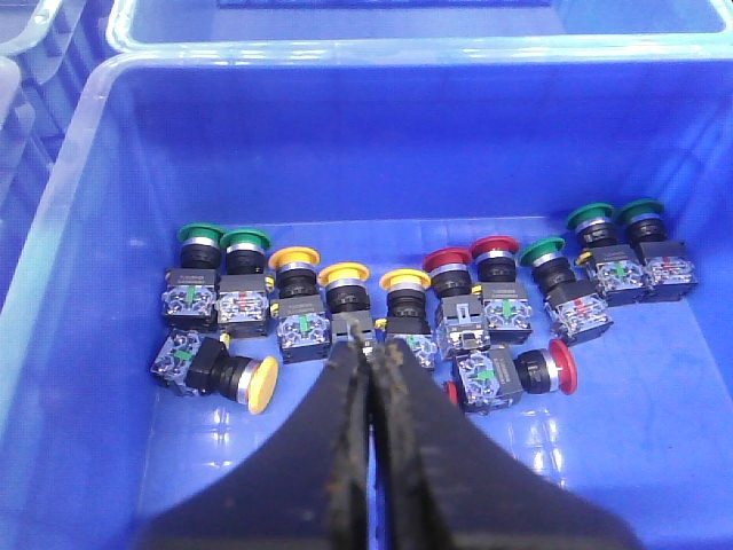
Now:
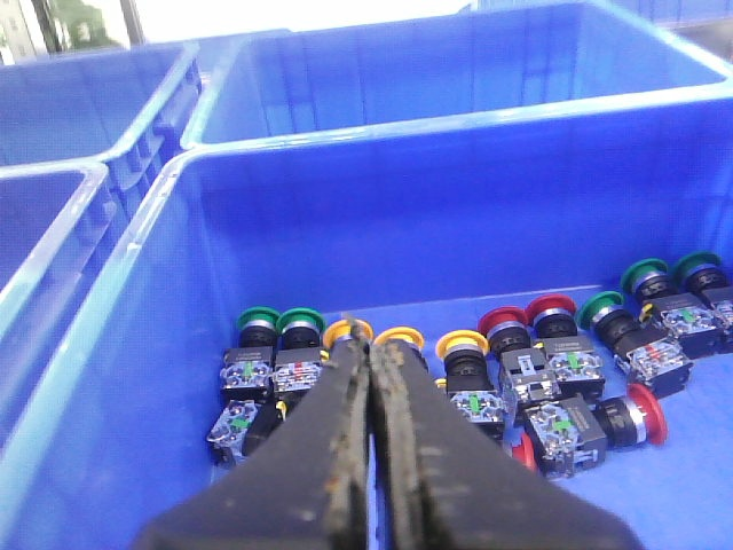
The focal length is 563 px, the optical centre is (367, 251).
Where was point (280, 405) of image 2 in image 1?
[223, 337]
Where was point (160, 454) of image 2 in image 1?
[103, 410]
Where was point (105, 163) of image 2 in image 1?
[16, 58]
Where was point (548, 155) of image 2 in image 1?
[522, 98]
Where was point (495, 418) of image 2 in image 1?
[427, 363]
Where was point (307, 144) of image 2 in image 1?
[259, 63]
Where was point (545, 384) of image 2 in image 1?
[477, 333]
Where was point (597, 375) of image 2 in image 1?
[526, 324]
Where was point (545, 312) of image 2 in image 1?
[489, 253]
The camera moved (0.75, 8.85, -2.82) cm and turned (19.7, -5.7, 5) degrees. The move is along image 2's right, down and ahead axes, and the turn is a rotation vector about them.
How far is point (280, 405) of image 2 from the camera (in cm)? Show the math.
In image 1: (223, 337)
Lens distortion: small
Corrected for the turn = (223, 337) rotated by (-19.7, 5.7, -5) degrees = (286, 563)
Parallax in y = 563 - 405 = 158 px
Pixels from centre = 563 - 251 = 312 px
Depth = (focal length * move down - pixels from centre * move ahead) / parallax = (563 * 8.85 - 312 * (-2.82)) / 158 = (4982.55 - (-879.84)) / 158 = 5862.39 / 158 = 37.1 cm
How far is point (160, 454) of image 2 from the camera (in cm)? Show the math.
In image 1: (103, 410)
Lens distortion: small
Corrected for the turn = (103, 410) rotated by (-19.7, 5.7, -5) degrees = (153, 664)
Parallax in y = 664 - 454 = 210 px
Pixels from centre = 664 - 251 = 413 px
Depth = (focal length * move down - pixels from centre * move ahead) / parallax = (563 * 8.85 - 413 * (-2.82)) / 210 = (4982.55 - (-1164.66)) / 210 = 6147.21 / 210 = 29.3 cm
